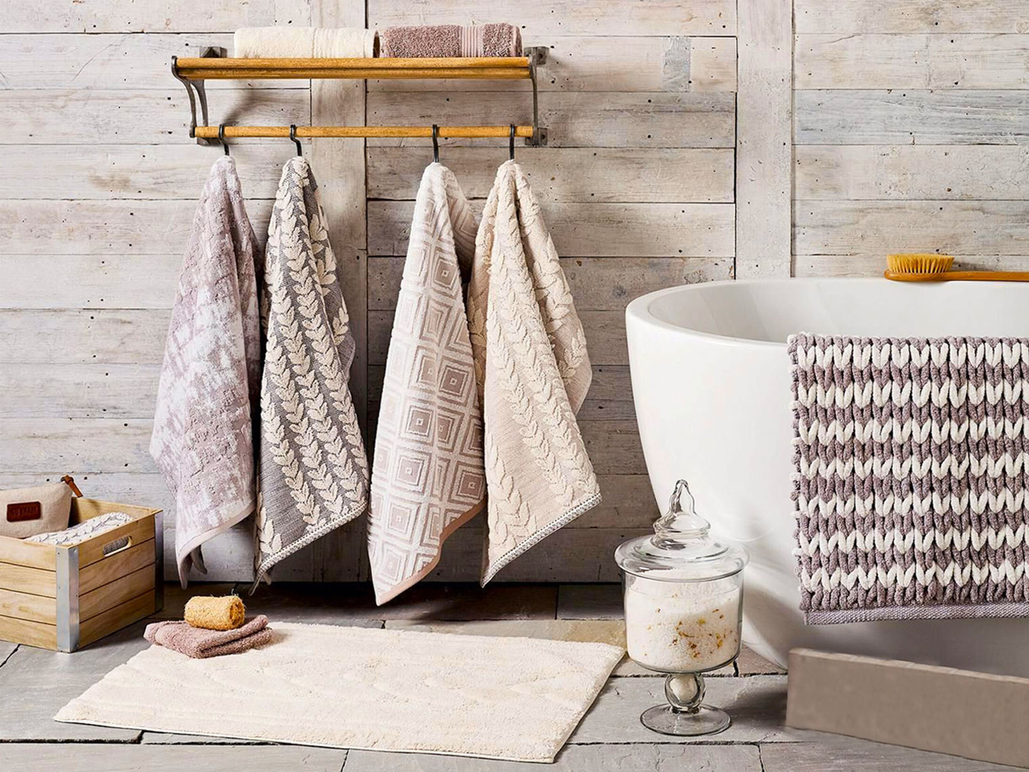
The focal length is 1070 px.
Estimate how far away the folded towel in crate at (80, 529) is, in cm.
189.7
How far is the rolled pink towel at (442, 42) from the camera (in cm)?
187.5
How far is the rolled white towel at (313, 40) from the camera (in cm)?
187.3
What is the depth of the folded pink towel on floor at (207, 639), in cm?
174.1
